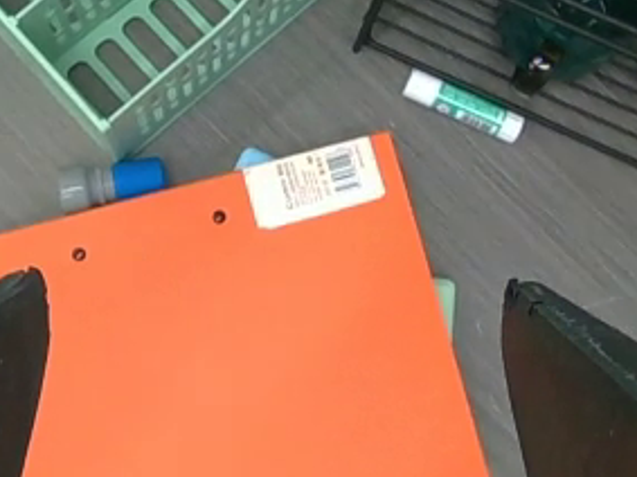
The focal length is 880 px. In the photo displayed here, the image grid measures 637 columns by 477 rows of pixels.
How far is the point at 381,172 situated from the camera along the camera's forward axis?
21.24 inches

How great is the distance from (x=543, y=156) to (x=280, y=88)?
18.3 centimetres

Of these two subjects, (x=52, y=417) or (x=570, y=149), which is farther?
(x=570, y=149)

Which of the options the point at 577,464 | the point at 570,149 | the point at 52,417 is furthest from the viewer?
the point at 570,149

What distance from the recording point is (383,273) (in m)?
0.535

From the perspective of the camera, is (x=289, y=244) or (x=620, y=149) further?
(x=620, y=149)

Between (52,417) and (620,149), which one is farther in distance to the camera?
(620,149)

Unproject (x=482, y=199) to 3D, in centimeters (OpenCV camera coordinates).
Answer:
(10.9, -2.7, 58.8)

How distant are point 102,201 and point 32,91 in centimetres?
9.6

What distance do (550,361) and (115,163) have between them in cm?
45.6

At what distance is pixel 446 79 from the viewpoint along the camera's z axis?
0.582 meters

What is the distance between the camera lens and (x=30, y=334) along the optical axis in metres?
0.137

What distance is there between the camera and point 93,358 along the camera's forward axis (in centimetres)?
52.1

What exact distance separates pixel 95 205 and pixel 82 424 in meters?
0.130

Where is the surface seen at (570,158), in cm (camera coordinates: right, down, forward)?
(17.0, -5.4, 59.9)

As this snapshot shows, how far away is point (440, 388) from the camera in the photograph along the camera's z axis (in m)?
0.531

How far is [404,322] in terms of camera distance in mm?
533

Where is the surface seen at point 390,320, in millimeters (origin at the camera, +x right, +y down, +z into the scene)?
(43, 48, 533)

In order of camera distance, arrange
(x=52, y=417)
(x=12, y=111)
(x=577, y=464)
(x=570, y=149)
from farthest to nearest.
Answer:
(x=570, y=149)
(x=12, y=111)
(x=52, y=417)
(x=577, y=464)

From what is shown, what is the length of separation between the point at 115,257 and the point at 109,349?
5.5 centimetres

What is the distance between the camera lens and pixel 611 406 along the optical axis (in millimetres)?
101

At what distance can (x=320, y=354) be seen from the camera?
528 mm

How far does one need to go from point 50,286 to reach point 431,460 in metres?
0.247
